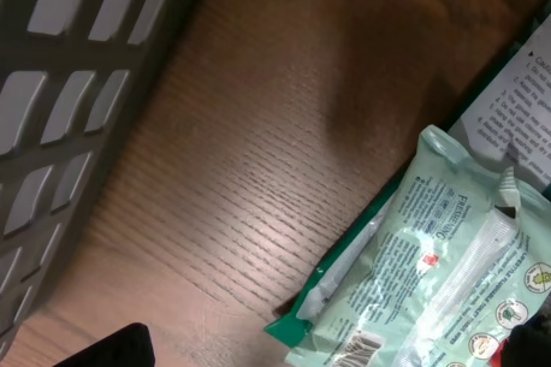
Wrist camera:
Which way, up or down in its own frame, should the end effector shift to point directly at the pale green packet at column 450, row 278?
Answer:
down
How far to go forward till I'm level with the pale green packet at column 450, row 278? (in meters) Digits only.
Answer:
0.065
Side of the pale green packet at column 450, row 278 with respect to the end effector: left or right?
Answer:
right
